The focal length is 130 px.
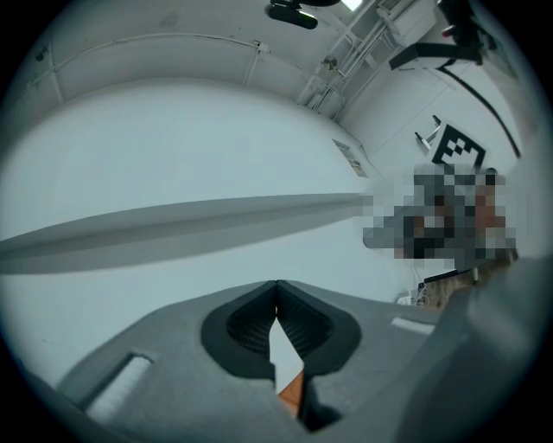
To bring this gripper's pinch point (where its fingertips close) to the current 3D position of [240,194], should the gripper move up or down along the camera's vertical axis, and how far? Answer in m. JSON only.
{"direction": "up", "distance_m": 0.148}

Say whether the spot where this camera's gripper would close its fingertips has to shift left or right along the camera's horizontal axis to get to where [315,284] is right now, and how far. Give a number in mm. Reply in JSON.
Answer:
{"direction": "right", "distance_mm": 194}

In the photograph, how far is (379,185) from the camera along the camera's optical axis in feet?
4.067

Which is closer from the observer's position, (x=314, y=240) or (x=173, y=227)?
(x=173, y=227)

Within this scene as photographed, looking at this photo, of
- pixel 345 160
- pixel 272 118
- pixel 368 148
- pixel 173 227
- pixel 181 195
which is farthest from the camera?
pixel 368 148

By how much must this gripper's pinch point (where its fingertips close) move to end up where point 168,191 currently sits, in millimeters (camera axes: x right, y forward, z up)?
(-349, 227, 146)

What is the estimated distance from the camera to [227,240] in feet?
1.735

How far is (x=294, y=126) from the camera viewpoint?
0.850m

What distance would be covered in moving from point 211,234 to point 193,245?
86 mm

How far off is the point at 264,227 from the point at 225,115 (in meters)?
0.661

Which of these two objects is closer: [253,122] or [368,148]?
[253,122]

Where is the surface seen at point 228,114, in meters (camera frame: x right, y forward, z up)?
(-0.276, 0.592, 0.602)

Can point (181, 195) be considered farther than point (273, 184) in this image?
No

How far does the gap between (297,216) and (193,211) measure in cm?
52.7

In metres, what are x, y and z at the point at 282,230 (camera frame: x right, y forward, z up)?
(0.024, 0.666, -0.050)

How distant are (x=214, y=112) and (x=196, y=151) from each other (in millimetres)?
359

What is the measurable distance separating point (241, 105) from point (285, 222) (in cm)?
84.2

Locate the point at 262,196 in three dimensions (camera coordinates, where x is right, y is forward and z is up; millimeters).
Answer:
(-58, 489, 92)

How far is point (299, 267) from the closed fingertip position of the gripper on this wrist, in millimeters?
559

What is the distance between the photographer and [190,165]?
0.397m

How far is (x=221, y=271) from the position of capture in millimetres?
473

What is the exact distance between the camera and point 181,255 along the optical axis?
42.3 cm

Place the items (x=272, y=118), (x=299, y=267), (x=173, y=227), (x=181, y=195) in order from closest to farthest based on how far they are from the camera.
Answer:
(x=181, y=195), (x=173, y=227), (x=299, y=267), (x=272, y=118)

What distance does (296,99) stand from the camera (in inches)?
45.68

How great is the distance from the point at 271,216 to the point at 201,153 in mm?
428

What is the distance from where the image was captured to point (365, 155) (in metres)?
1.450

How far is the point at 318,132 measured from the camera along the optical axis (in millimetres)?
1013
